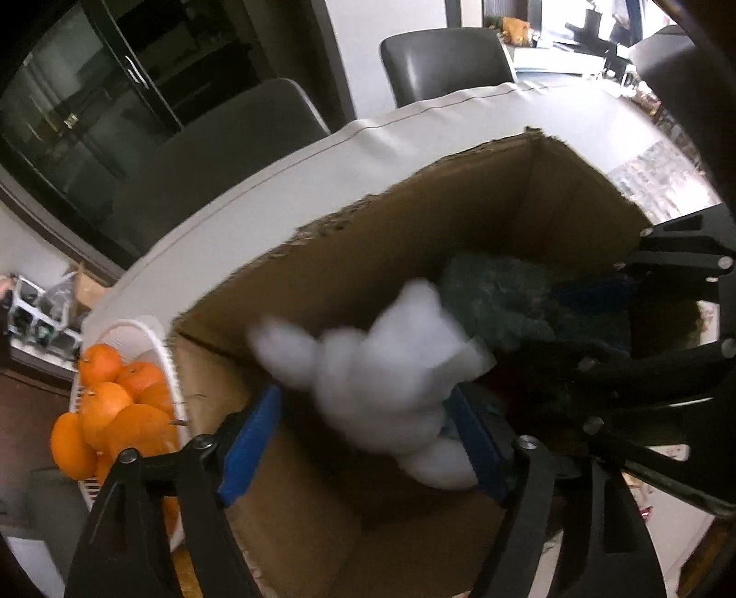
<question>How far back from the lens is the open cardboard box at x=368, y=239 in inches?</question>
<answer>It's 5.2 inches away.</answer>
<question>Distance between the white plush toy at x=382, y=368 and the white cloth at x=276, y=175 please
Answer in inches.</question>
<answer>Roughly 14.0 inches in a straight line.</answer>
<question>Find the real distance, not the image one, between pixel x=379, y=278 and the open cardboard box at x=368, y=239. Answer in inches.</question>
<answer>It comes to 1.4 inches.</answer>
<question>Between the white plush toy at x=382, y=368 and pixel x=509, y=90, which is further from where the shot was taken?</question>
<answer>Pixel x=509, y=90 lies farther out.</answer>
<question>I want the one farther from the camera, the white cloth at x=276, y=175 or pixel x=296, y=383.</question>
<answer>The more distant is the white cloth at x=276, y=175.</answer>
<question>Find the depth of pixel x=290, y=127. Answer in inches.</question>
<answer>It's about 13.9 inches away.</answer>
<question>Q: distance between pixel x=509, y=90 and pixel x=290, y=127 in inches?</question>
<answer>~17.3 inches</answer>
